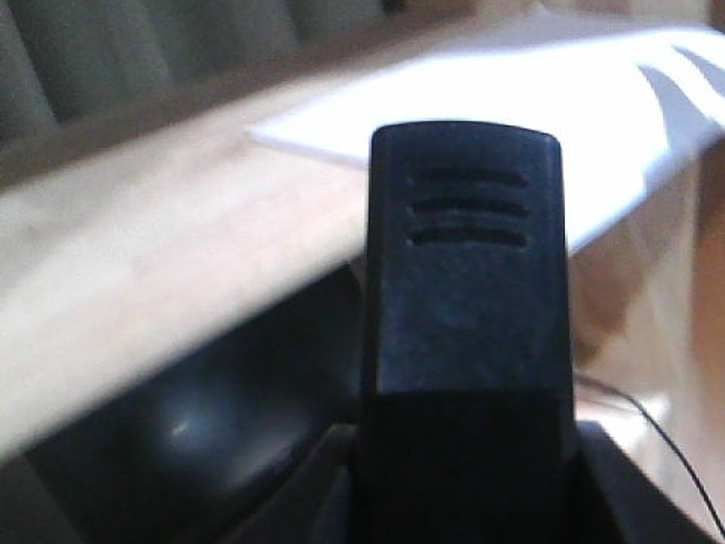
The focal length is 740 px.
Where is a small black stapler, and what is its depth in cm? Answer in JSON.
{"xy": [464, 289], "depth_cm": 10.1}
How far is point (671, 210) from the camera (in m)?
0.578
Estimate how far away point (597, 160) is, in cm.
37.2
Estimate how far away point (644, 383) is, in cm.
67.4
